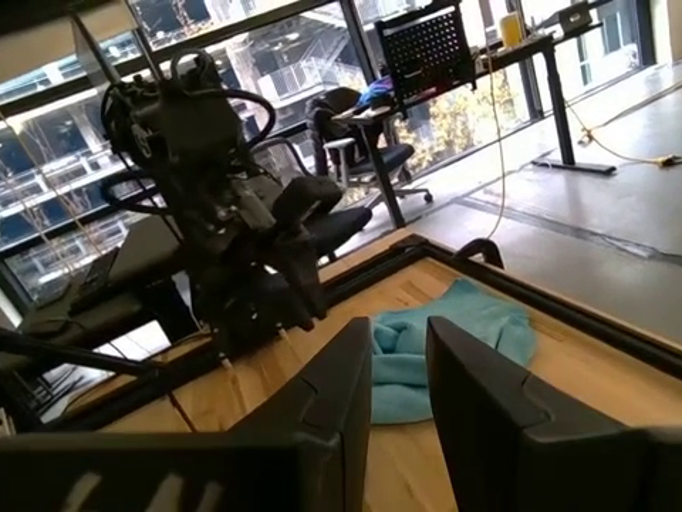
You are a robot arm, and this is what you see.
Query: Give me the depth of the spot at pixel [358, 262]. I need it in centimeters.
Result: That's 95 centimeters.
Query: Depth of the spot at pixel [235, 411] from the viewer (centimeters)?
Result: It's 67 centimeters away.
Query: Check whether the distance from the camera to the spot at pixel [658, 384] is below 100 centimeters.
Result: yes
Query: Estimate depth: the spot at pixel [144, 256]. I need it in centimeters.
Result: It's about 112 centimeters away.
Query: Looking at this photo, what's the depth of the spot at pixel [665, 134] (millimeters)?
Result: The depth is 3255 millimeters.
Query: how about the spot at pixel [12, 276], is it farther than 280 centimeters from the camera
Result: yes
